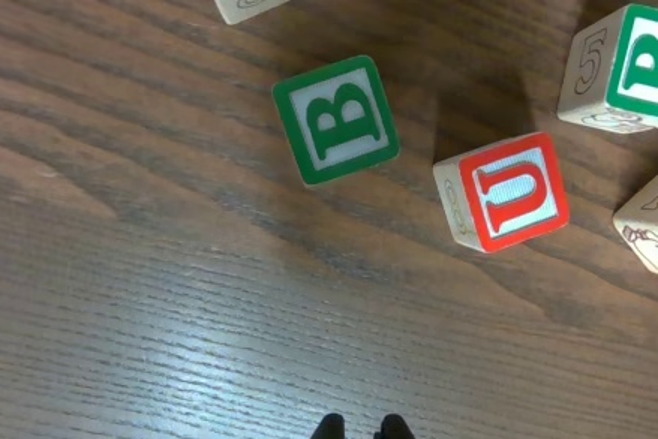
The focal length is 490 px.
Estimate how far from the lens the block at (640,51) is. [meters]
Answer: About 0.145 m.
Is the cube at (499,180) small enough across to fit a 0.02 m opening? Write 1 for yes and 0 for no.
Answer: 0
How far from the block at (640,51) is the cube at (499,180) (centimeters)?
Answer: 5.8 cm
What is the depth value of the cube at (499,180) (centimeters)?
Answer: The depth is 14.5 cm.
